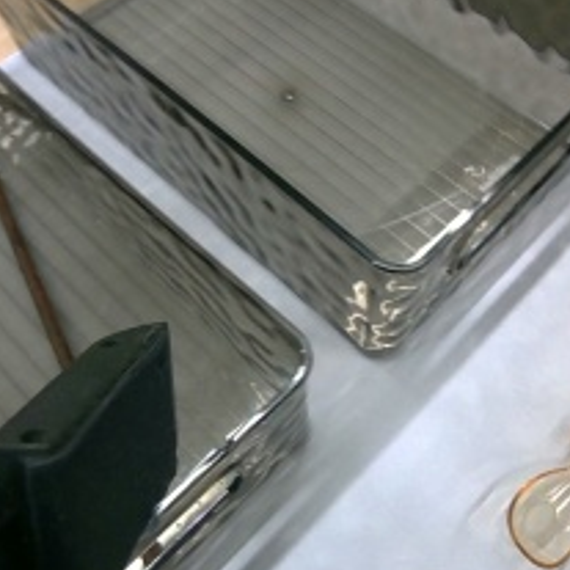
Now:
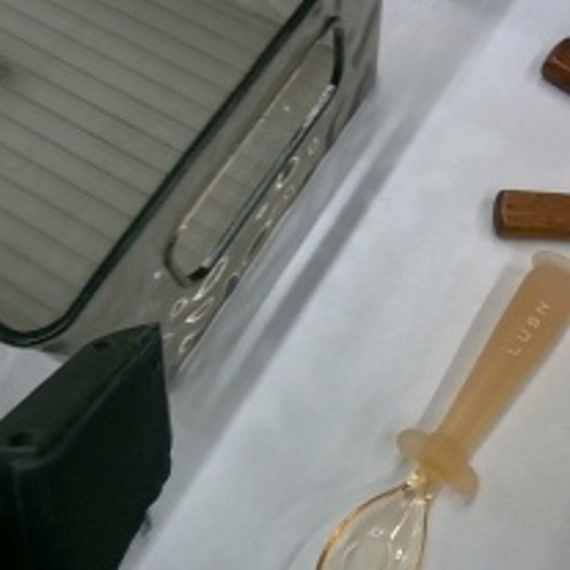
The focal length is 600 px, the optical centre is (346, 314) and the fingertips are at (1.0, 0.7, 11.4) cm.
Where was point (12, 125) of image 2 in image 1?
[293, 136]
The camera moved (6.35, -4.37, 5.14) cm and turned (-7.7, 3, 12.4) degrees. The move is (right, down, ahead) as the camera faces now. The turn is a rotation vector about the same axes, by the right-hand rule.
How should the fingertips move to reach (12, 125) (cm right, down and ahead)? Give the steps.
In image 1: (293, 136)
Lens distortion: small
With the camera's turn undone = (293, 136) rotated by (7.7, -3, -12.4) degrees = (210, 63)
Parallax in x = 210 - 12 = 198 px
Pixels from centre = 210 - 346 = -136 px
Depth = (focal length × move right - pixels from centre × move ahead) / parallax = (600 × 6.35 - (-136) × 5.14) / 198 = (3810 - (-699.04)) / 198 = 4509.04 / 198 = 22.8 cm
Right of the camera ≈ -12.8 cm
Down from the camera ≈ -7.3 cm
From the fingertips = (right, down, depth) - fingertips = (-12.8, -7.3, 22.8) - (1.0, 0.7, 11.4) = (-13.8, -8.0, 11.4) cm
Between the fingers? no
